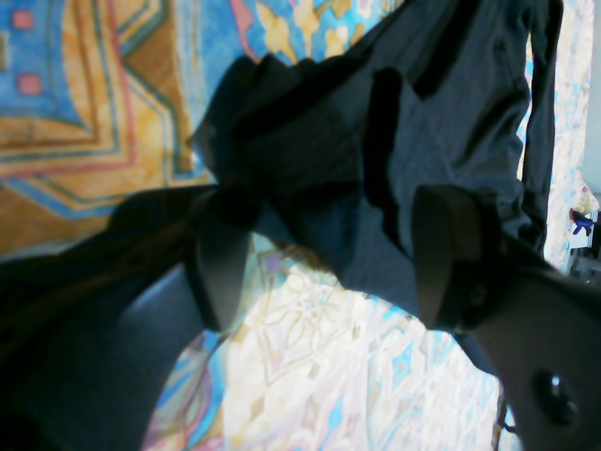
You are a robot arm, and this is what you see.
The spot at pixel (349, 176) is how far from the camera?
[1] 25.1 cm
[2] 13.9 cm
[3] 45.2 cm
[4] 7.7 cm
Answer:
[2] 13.9 cm
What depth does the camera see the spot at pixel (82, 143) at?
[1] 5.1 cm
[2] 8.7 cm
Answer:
[2] 8.7 cm
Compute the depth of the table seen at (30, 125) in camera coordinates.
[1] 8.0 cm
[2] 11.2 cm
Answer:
[1] 8.0 cm
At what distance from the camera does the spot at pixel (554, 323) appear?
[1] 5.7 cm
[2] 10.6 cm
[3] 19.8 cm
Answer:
[1] 5.7 cm
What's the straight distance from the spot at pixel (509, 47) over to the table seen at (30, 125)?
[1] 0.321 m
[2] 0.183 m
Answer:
[1] 0.321 m
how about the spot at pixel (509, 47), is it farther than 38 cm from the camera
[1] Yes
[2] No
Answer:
[2] No
